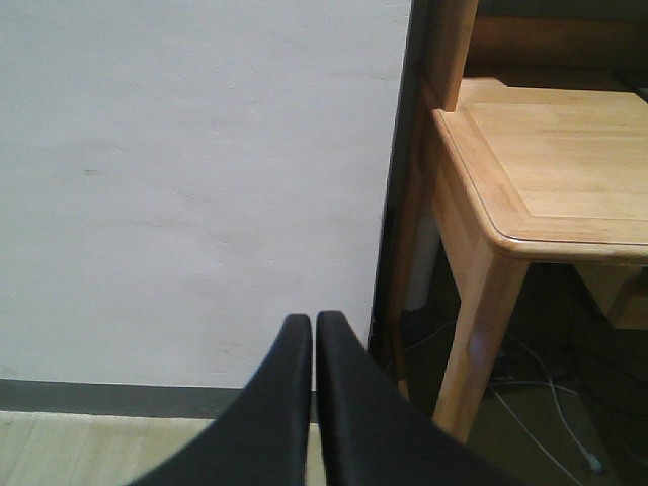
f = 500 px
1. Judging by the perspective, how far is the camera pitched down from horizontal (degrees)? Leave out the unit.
37
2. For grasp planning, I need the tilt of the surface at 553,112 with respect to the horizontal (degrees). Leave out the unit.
0
